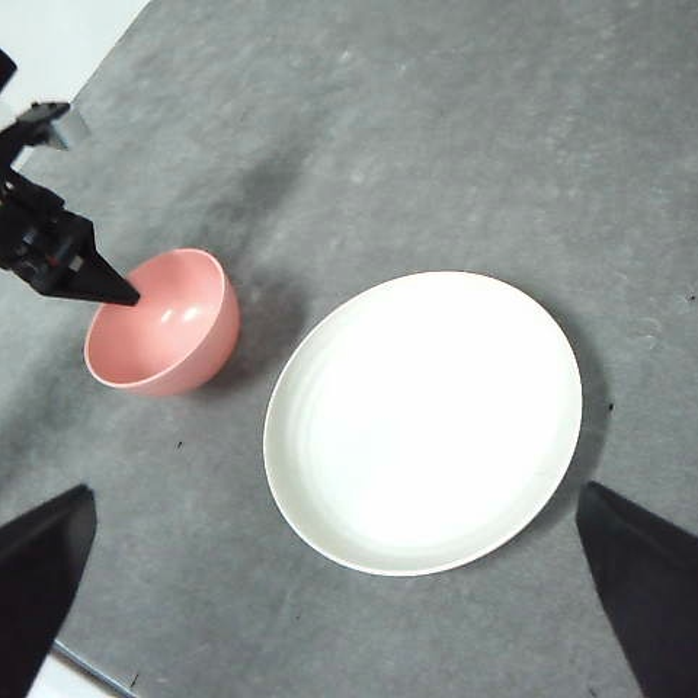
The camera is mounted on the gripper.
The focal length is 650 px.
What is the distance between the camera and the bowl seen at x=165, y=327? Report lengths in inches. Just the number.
21.3
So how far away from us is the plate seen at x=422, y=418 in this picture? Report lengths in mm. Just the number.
415
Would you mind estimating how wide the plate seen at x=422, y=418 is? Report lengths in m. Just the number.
0.198
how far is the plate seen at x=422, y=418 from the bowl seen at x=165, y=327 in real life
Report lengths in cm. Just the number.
24.2
